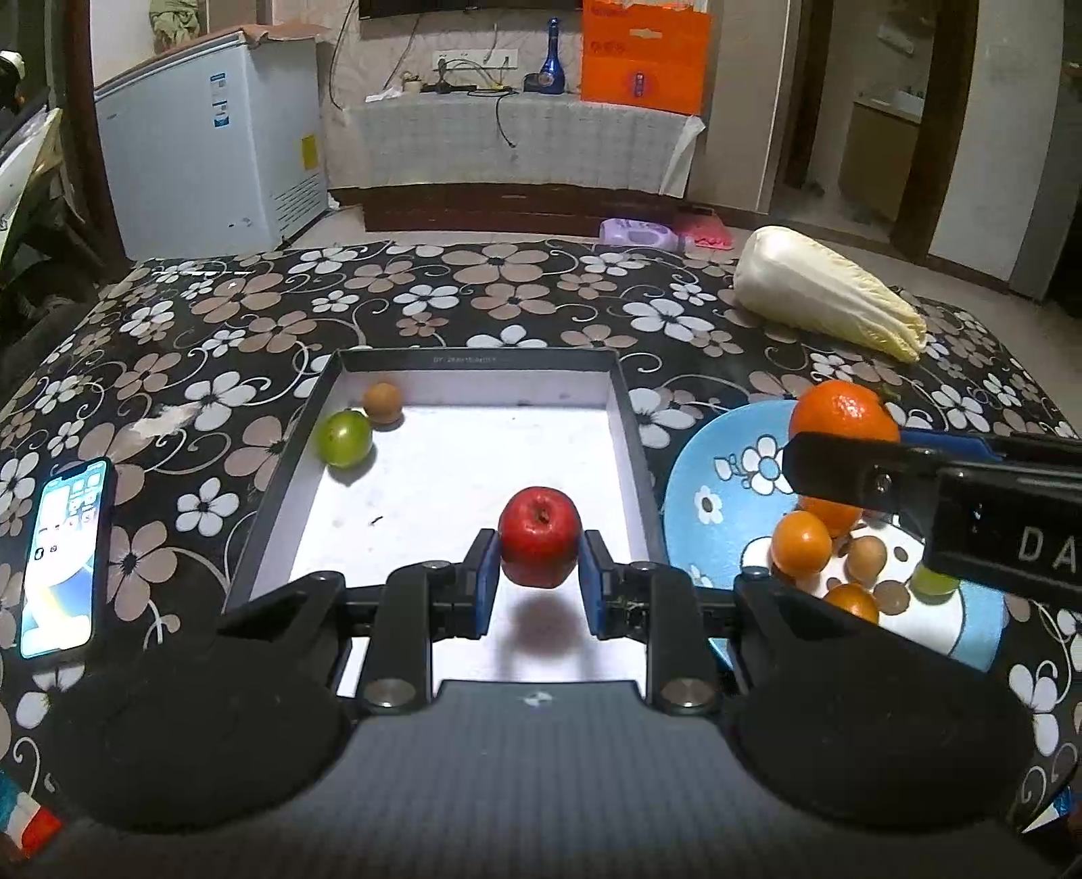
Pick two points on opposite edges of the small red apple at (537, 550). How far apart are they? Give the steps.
Real span: about 3.3 cm
Endpoints: (532, 586), (546, 487)
Apparent span = sqrt((546 - 532)^2 + (586 - 487)^2) = 100 px
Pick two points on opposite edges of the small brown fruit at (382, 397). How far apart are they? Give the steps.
Real span: about 2.7 cm
Endpoints: (382, 381), (382, 425)
Apparent span = 425 - 381 = 44 px
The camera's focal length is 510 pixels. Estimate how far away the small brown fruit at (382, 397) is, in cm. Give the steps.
Distance from the camera = focal length * real span / apparent span = 510 * 2.7 / 44 = 31.3 cm
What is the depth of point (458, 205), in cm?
169.3
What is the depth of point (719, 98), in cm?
165.8
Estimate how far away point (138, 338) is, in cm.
38.5
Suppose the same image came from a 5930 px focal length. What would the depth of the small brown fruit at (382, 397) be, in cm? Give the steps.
Distance from the camera = focal length * real span / apparent span = 5930 * 2.7 / 44 = 363.9 cm
